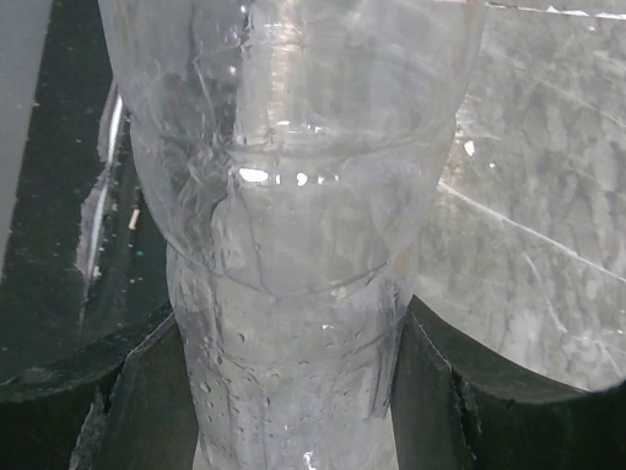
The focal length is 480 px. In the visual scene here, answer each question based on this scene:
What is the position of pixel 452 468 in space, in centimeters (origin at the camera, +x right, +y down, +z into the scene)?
(2.1, 3.5, 7.2)

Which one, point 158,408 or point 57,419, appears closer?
point 57,419

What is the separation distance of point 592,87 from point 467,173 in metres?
0.084

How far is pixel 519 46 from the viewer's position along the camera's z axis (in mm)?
268

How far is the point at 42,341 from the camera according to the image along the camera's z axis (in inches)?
10.50

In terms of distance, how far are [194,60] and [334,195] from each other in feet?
0.122

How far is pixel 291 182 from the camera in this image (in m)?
0.095

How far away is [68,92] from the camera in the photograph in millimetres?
280

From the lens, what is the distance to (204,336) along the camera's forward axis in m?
0.114

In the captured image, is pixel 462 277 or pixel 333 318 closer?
pixel 333 318

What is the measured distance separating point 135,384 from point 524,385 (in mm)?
64

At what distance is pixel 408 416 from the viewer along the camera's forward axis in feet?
0.349

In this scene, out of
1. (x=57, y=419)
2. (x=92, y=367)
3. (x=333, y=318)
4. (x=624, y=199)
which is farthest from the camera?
(x=624, y=199)

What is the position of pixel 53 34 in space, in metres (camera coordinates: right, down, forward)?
(-0.154, -0.119, 0.284)

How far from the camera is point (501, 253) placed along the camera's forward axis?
0.846 feet

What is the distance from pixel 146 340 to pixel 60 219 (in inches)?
8.29

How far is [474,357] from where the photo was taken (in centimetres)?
8.7

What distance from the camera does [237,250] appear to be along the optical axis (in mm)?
101

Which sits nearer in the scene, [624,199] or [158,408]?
[158,408]

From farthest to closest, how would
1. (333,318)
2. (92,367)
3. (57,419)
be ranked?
(333,318) → (92,367) → (57,419)

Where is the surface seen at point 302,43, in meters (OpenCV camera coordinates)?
(-0.002, -0.036, 0.090)

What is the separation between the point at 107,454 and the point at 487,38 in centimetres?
27.6

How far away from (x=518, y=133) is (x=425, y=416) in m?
0.216
